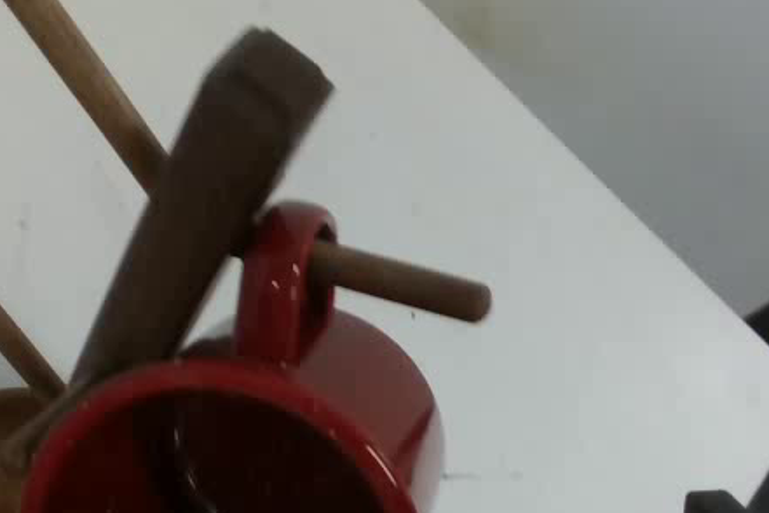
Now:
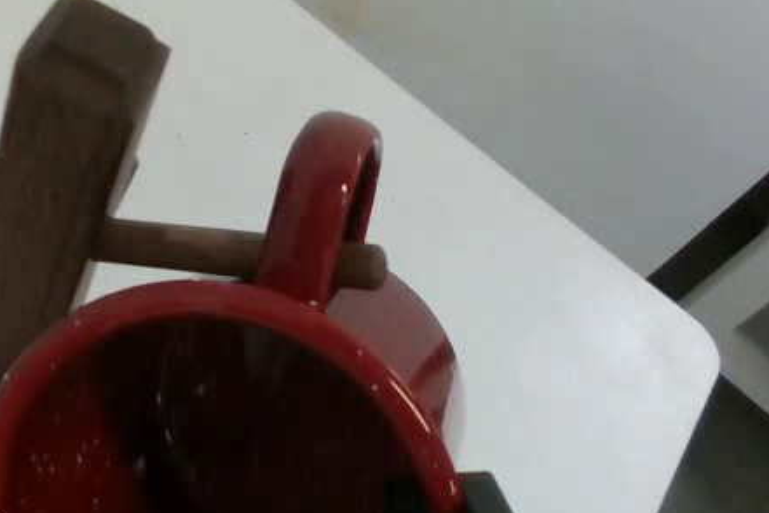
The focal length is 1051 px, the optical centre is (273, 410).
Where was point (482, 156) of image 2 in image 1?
[593, 180]
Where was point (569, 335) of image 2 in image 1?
[654, 368]
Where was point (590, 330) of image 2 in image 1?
[676, 365]
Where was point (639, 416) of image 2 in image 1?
[712, 455]
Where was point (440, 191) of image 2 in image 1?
[547, 210]
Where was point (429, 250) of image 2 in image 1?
[528, 267]
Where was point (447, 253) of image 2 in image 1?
[545, 272]
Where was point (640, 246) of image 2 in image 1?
[740, 286]
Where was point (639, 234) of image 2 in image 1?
[740, 273]
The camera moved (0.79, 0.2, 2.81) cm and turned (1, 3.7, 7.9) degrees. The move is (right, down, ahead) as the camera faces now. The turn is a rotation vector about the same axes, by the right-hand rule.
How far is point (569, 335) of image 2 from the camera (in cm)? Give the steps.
Same point in image 1: (654, 368)
Lens distortion: small
With the camera's turn undone = (654, 368) rotated by (-1, -3.7, -7.9) degrees = (571, 341)
Parallax in y = 341 - 335 = 6 px, too small to triangulate
Estimated depth ≈ 63.8 cm
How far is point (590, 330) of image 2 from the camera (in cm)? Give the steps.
Same point in image 1: (676, 365)
Lens distortion: small
With the camera's turn undone = (676, 365) rotated by (-1, -3.7, -7.9) degrees = (591, 335)
Parallax in y = 335 - 330 = 5 px, too small to triangulate
Estimated depth ≈ 64.8 cm
